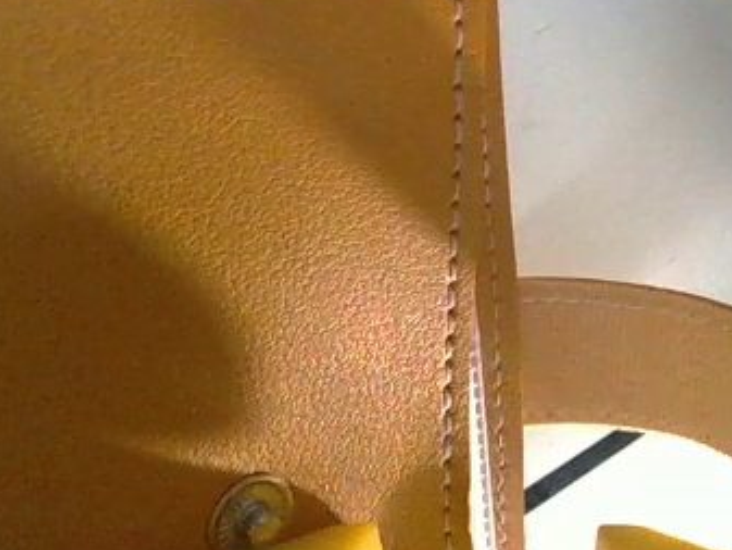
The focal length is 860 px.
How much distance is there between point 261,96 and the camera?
7.8 centimetres

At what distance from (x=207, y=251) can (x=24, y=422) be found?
21 mm

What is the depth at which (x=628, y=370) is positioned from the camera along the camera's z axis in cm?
9.9

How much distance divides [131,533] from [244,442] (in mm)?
12

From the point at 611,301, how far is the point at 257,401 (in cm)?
4.3

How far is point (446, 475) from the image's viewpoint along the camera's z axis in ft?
0.300

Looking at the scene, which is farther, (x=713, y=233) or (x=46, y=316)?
(x=713, y=233)

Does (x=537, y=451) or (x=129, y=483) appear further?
(x=537, y=451)

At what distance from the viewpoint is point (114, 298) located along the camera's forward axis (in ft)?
0.254

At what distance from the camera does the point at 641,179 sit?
0.425ft

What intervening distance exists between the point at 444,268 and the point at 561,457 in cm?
5.5

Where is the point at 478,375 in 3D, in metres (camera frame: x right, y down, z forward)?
(0.012, 0.011, 0.092)

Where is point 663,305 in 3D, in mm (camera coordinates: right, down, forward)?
(35, 4, 97)

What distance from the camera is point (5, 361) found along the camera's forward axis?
7.6 centimetres

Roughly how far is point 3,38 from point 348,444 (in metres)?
0.047

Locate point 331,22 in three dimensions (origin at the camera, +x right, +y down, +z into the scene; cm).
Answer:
(-0.3, -2.3, 8.0)

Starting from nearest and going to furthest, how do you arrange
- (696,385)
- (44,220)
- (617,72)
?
(44,220), (696,385), (617,72)

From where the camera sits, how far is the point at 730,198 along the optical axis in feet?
0.460

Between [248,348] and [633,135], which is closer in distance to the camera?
[248,348]

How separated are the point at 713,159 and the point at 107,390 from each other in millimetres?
103

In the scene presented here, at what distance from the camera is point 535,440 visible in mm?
127

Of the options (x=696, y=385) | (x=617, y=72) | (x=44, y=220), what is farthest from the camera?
(x=617, y=72)

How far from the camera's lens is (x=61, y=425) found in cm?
7.8
